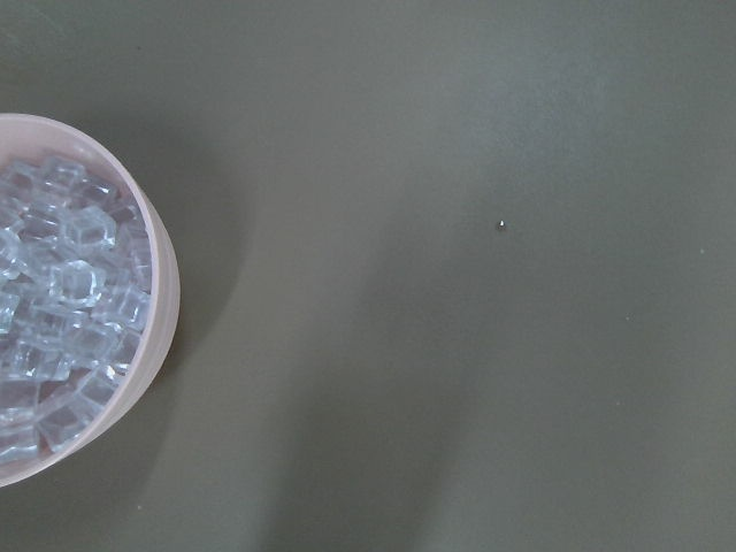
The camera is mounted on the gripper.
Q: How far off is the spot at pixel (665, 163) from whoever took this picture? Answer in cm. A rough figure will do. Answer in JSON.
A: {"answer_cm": 35}
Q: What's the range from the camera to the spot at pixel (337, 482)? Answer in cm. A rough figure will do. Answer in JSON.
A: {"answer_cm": 34}
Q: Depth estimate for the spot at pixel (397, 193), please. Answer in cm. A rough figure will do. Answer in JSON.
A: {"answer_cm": 37}
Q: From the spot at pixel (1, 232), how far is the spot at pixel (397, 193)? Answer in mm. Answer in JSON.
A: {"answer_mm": 246}
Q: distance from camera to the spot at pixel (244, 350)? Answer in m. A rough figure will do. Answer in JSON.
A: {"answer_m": 0.36}
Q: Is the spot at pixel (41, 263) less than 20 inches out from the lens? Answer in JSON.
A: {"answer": true}
